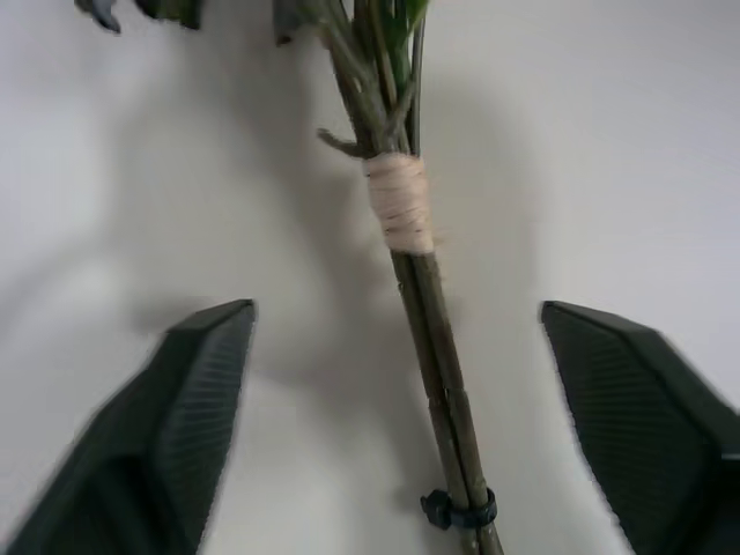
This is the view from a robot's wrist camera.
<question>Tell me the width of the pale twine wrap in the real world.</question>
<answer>I'd put it at 1.3 centimetres.</answer>
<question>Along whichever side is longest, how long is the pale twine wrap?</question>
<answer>Approximately 2.3 centimetres.</answer>
